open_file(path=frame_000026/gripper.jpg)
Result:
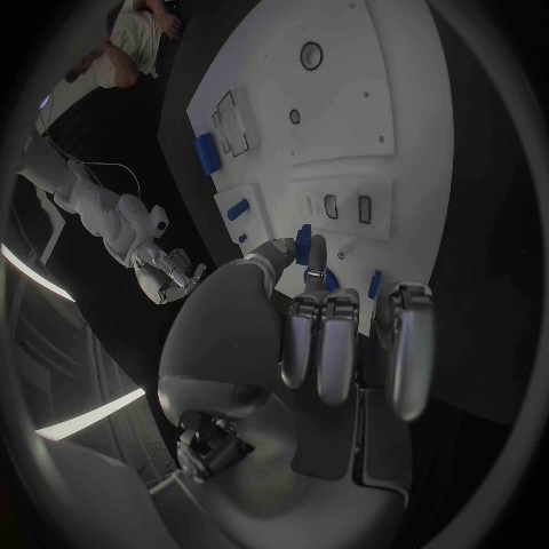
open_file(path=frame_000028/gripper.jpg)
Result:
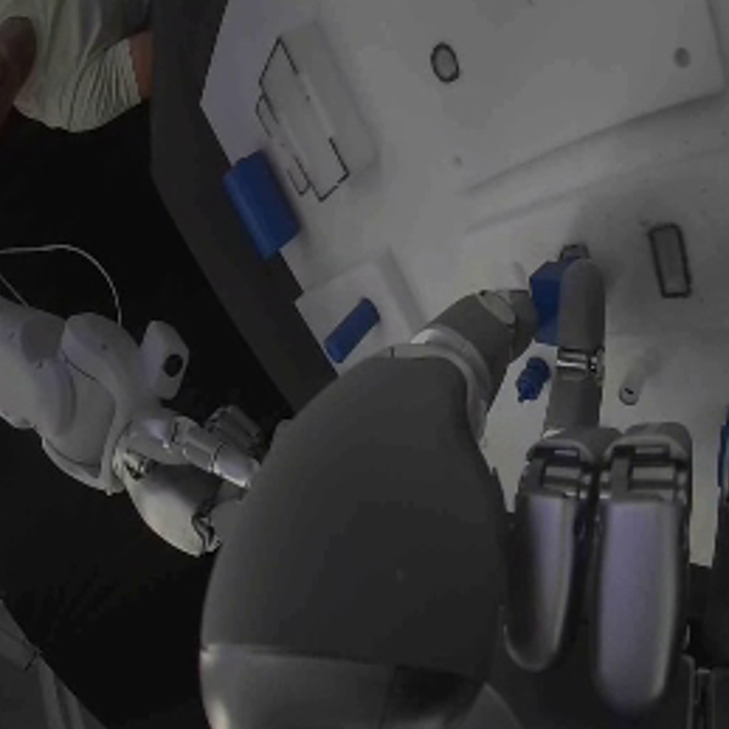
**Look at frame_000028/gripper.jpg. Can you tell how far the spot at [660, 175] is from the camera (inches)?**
Somewhere near 3.4 inches.

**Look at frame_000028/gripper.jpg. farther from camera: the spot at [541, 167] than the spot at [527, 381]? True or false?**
false

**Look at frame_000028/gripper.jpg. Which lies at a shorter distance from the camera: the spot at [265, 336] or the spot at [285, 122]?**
It's the spot at [285, 122].

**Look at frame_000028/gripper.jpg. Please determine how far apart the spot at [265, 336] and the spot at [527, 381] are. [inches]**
~16.9 inches

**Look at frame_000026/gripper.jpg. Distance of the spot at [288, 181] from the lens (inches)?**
7.1 inches.

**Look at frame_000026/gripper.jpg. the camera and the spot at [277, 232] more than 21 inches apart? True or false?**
false

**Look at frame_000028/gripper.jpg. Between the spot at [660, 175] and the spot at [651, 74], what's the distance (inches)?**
Best guess: 1.0 inches.

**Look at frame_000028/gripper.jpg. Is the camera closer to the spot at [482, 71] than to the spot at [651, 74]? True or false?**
false

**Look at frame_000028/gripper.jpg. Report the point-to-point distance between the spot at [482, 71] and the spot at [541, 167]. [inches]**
The distance is about 1.4 inches.

